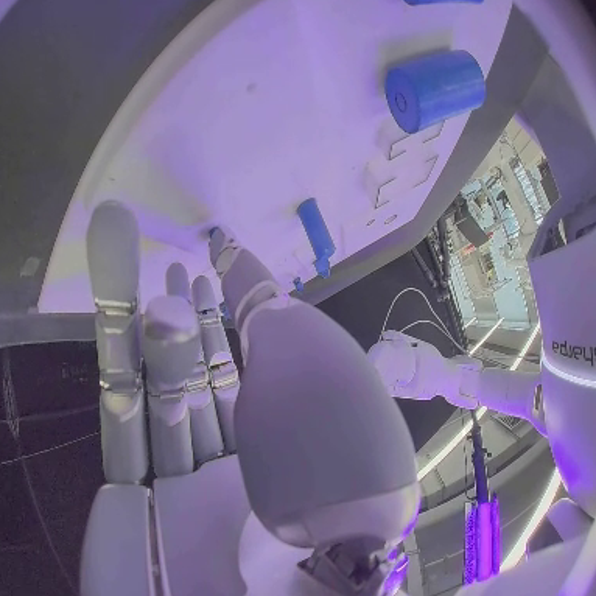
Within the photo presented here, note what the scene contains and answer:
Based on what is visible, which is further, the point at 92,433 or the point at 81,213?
the point at 92,433

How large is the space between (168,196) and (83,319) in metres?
0.168

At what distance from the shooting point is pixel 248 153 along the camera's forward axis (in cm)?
10.6

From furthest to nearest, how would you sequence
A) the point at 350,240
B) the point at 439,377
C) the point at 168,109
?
the point at 439,377
the point at 350,240
the point at 168,109

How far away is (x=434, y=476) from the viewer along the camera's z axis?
2740mm

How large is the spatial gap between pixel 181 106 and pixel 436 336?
3.091 ft

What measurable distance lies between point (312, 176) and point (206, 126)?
0.091 m

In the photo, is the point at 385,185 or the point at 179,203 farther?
the point at 385,185

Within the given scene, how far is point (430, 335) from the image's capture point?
0.768m

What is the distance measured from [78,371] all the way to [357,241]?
2.798 ft

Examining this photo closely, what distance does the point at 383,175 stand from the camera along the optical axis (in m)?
0.168

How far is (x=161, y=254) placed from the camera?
0.130m

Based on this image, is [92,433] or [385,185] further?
[92,433]

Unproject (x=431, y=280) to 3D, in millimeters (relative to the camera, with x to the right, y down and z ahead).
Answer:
(545, -66, 778)

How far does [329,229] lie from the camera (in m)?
0.252

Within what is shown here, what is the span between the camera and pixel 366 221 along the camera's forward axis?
27.9 cm

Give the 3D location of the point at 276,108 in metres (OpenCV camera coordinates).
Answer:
(-0.008, -0.077, 0.091)

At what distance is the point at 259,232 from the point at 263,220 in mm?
15

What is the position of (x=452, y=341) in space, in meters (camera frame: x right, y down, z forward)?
(0.636, 0.122, 0.741)

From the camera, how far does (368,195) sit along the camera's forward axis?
0.701 ft

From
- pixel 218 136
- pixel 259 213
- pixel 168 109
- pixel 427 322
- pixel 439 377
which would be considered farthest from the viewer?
pixel 427 322

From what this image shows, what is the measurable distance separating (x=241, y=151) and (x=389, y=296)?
82.1cm

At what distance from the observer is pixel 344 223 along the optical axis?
0.840ft
